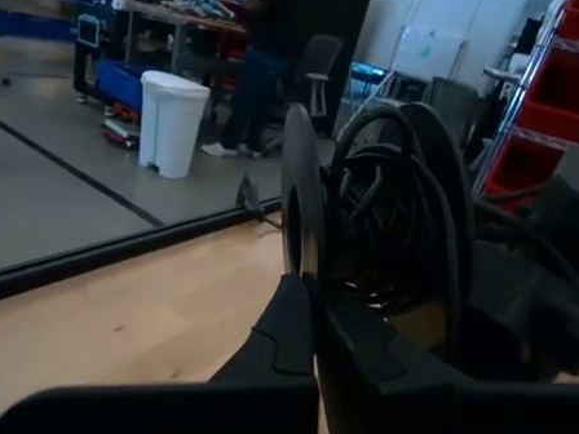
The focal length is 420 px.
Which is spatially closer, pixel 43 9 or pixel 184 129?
pixel 184 129

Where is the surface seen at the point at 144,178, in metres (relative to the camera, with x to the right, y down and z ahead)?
(-0.961, -0.249, 2.740)

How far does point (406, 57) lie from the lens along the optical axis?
4.736 m

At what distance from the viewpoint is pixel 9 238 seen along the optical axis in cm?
176.6

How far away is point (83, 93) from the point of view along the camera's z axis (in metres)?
3.861

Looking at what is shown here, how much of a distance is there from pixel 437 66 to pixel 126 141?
3.346 meters

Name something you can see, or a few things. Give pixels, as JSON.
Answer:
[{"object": "coiled wire", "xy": [400, 204]}]

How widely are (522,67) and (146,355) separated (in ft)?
7.356

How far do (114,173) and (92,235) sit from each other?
0.839 metres

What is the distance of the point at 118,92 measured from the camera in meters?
3.171

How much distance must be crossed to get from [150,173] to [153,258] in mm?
2522

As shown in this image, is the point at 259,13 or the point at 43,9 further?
the point at 43,9

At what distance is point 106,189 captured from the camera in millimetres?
2438

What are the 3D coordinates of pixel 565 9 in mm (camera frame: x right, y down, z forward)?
(1027, -772, 1589)

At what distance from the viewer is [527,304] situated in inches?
6.89

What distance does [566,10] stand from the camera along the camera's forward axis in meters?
1.583

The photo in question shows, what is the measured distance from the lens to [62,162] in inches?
103.86

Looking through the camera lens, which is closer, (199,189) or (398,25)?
(199,189)
